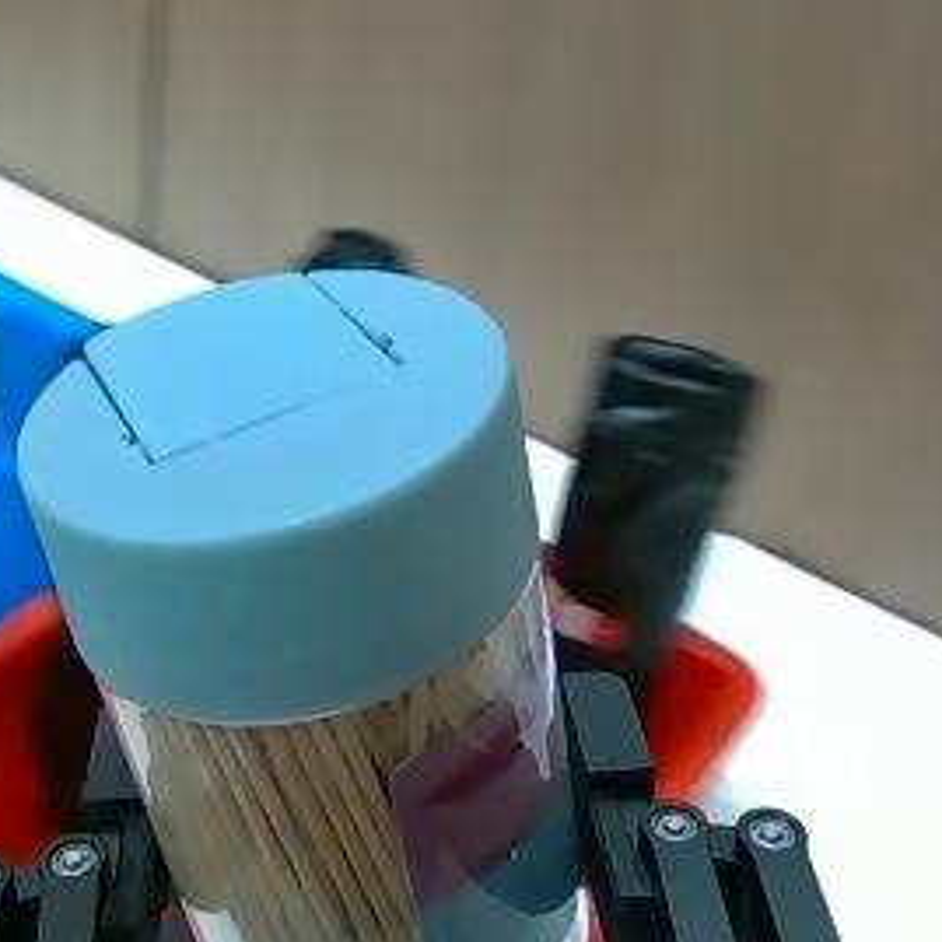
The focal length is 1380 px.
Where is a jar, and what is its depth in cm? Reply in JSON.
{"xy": [274, 478], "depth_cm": 11.2}
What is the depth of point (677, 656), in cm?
41.2
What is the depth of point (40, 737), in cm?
39.2
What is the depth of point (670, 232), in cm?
56.0
